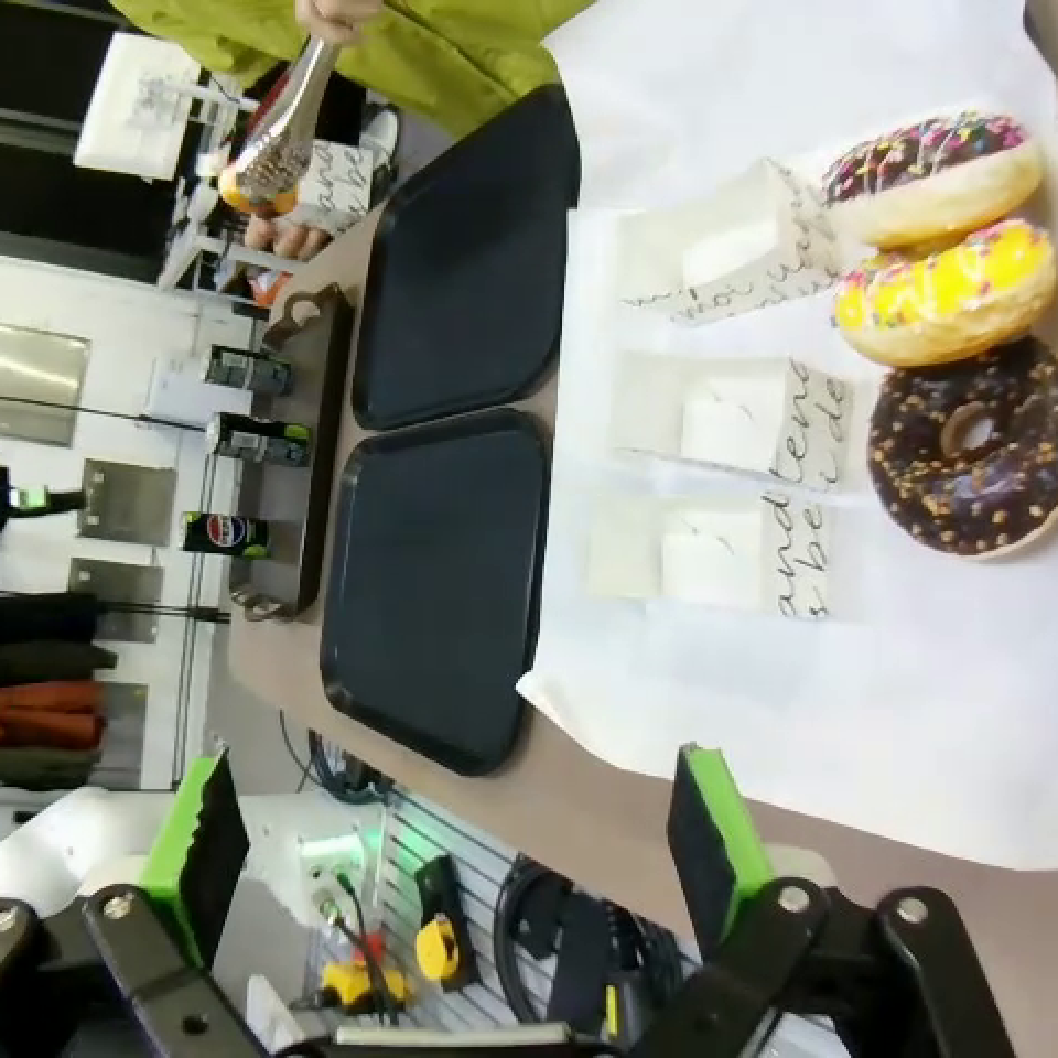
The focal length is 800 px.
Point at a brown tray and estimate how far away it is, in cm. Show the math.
Location: (314, 347)
Opposite edges: (269, 617), (310, 294)
Size in the image = √((310 - 269)² + (617 - 294)²) = 326 px
Actual size ≈ 41.3 cm
Distance = focal length · actual size / size in the image = 800 · 41.3 / 326 = 101.3 cm
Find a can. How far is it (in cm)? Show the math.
Location: (210, 534)
Opposite edges: (186, 530), (267, 540)
Size in the image = √((267 - 186)² + (540 - 530)²) = 82 px
Actual size ≈ 10.6 cm
Distance = focal length · actual size / size in the image = 800 · 10.6 / 82 = 103.4 cm
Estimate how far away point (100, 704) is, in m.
3.705
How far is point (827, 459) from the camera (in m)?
0.329
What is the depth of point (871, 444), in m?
0.287
